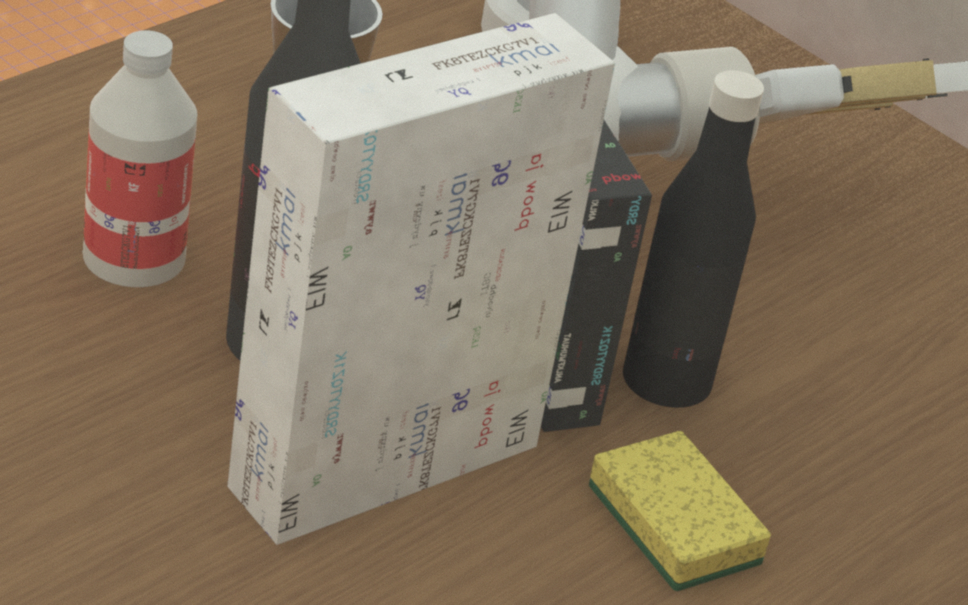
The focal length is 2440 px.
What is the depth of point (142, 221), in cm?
156.3
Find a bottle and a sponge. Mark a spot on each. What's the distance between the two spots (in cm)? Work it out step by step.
Bottle: at (139, 169), depth ≈ 153.6 cm
Sponge: at (678, 510), depth ≈ 145.9 cm
Gap across the image ≈ 39.4 cm
Depth gap = 153.6 - 145.9 = 7.7 cm
Total distance = √(gap across the image² + depth gap²) = √(39.4² + 7.7²) = 40.1 cm
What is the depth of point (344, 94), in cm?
128.6
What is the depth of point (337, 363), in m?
1.360
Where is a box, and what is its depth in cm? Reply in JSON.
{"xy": [411, 268], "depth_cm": 134.9}
